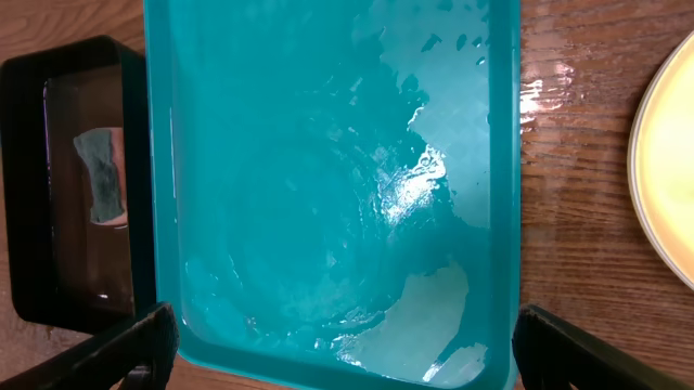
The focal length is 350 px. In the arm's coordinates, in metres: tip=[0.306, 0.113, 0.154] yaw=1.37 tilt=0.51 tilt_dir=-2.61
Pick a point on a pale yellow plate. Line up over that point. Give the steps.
Pale yellow plate: pixel (664, 163)
Spot straight below the gripper: (425, 232)
Gap right in the picture ≈ 0.127 m
Gap up in the picture ≈ 0.046 m
Picture right, in the arm's axes = (cos(yaw), sin(yaw)) = (cos(1.37), sin(1.37)) = (0.199, 0.980)
Picture up, in the arm's axes = (-sin(yaw), cos(yaw)) = (-0.980, 0.199)
Move = gap right × picture right + gap up × picture up = 0.127 × (0.199, 0.980) + 0.046 × (-0.980, 0.199) = (-0.020, 0.134) m
New position = tip + move = (0.306, 0.113) + (-0.020, 0.134) = (0.286, 0.247) m
Distance to move = √((-0.020)² + 0.134²) = 0.135 m
Already lined up (within 0.02 m)? 0.135 ≥ 0.02, so no
